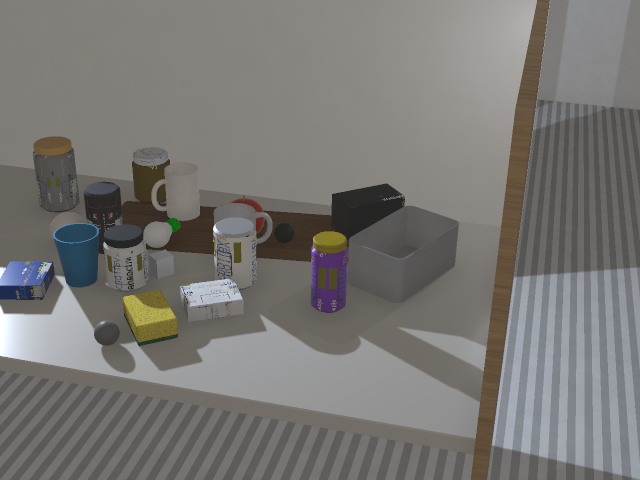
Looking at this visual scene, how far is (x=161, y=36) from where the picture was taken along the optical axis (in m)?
2.14

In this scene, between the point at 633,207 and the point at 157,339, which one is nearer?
the point at 157,339

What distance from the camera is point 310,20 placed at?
2.03 m

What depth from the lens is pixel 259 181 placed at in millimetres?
2242

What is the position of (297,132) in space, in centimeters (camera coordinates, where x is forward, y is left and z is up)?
(215.8, 5.3, 25.4)

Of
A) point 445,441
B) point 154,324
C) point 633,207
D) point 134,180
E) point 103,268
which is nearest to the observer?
point 445,441

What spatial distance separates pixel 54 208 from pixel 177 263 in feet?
1.13

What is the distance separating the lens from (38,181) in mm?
1842

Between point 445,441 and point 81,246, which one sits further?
point 81,246

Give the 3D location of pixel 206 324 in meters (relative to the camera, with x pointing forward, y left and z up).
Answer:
(1.499, 0.187, -0.139)

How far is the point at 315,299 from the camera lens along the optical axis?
5.020ft

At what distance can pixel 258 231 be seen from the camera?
1.76 metres

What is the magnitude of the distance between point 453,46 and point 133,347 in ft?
3.24

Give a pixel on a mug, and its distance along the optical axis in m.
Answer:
(179, 191), 1.807 m

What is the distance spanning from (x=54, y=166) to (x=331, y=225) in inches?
22.19

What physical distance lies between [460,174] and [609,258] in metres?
1.52

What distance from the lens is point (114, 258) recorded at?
1553 millimetres

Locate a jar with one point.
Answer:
[149,173]

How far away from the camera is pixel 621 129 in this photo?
4.64 meters
